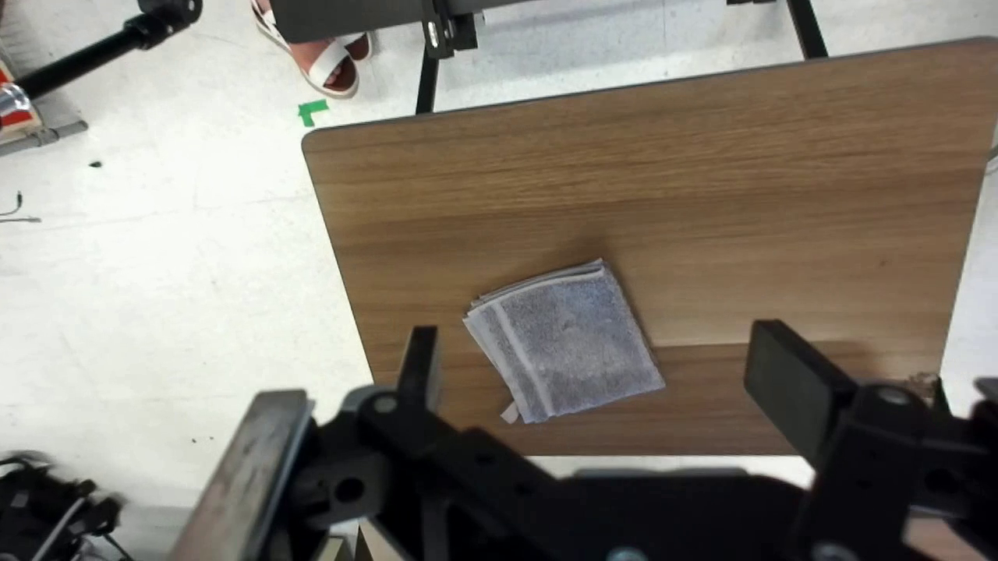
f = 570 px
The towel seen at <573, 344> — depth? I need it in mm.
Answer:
around 610 millimeters
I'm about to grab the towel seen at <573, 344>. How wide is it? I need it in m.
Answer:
around 0.164 meters
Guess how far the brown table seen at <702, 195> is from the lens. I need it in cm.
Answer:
around 54.7 centimeters
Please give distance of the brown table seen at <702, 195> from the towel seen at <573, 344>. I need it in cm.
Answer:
around 19.9 centimeters
